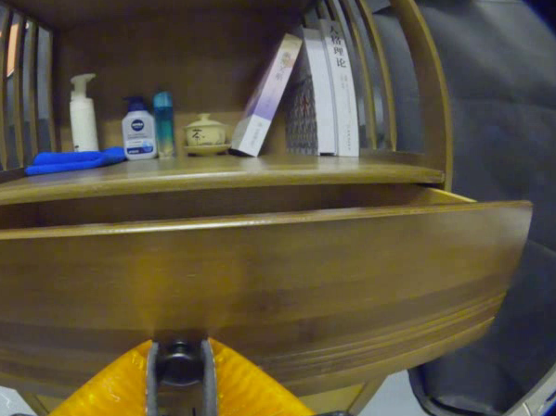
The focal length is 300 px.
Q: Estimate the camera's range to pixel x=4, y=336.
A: roughly 89 mm
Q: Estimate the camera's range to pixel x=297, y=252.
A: roughly 116 mm
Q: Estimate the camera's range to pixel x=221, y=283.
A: roughly 111 mm
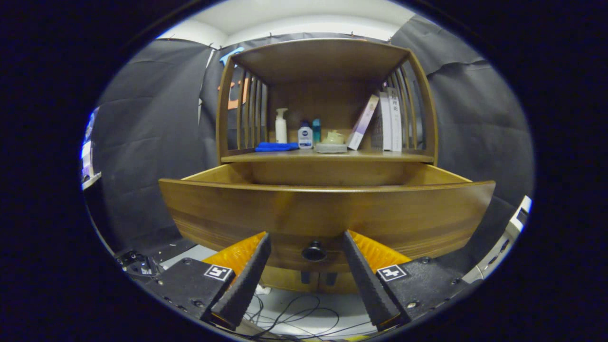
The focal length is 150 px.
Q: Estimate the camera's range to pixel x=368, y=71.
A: roughly 434 mm
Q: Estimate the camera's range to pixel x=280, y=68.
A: roughly 440 mm
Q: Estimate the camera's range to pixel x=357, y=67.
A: roughly 414 mm
